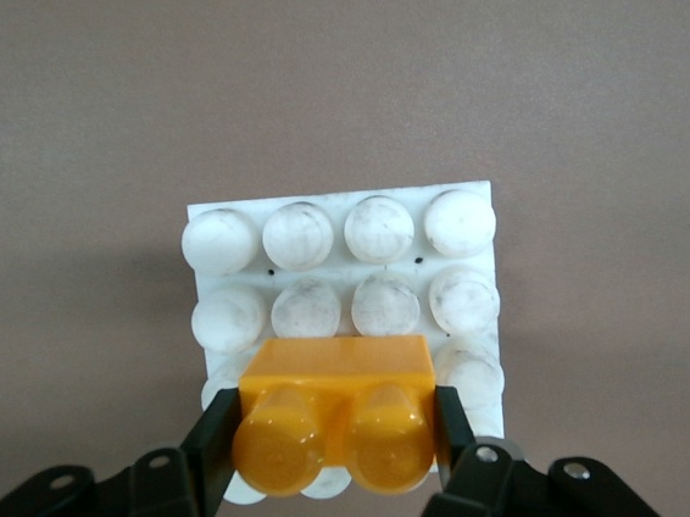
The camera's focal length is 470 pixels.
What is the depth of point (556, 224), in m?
0.202
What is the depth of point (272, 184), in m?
0.202
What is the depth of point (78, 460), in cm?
21.3
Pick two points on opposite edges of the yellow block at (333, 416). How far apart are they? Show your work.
Actual size ~ 4.3 cm
Opposite edges: (332, 338), (335, 465)
Apparent size = sqrt((335 - 332)**2 + (465 - 338)**2) = 127 px
